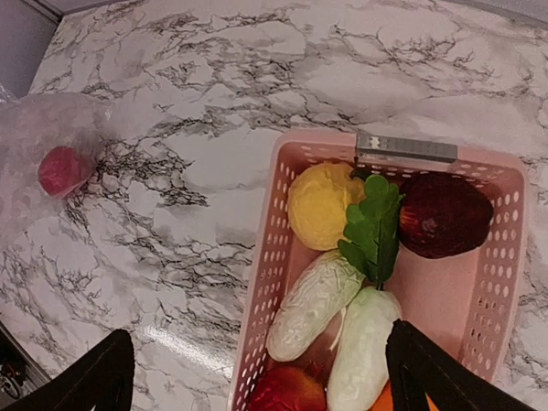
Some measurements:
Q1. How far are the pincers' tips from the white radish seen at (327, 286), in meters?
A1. 0.166 m.

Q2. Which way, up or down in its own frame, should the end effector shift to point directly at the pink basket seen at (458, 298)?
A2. For pointing at the pink basket seen at (458, 298), the required vertical shift in the tool frame is down.

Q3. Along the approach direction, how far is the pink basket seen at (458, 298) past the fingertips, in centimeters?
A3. It's 11.3 cm.

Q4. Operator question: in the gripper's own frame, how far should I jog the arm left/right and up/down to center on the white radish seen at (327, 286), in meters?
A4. To center the white radish seen at (327, 286) on the tool axis, the gripper moves 0.059 m to the right and 0.093 m down.

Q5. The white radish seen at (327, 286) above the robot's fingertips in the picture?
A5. Yes.

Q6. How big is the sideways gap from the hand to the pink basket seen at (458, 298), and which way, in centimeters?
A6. 19.5 cm to the right to line up with the pink basket seen at (458, 298).

